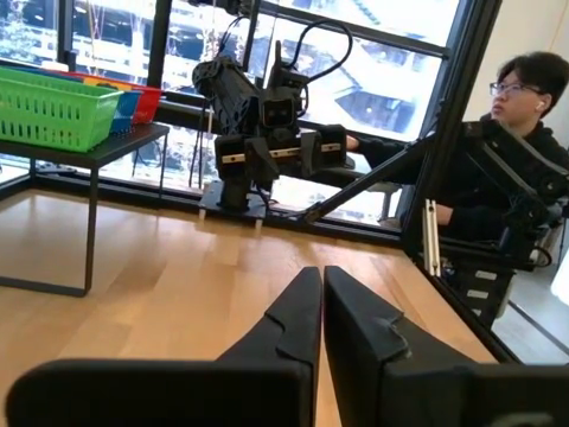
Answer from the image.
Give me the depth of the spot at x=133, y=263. about 50.3cm
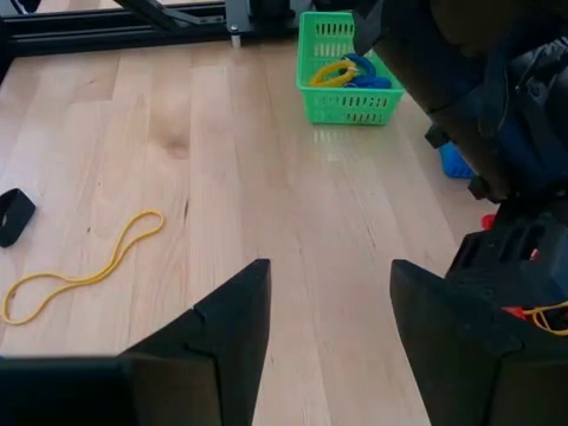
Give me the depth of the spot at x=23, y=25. about 52.5cm
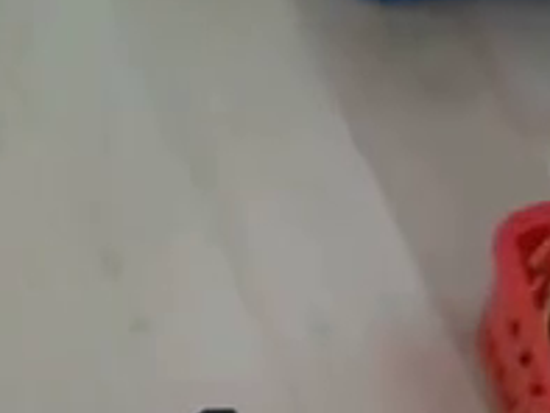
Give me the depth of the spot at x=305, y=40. about 26.1cm
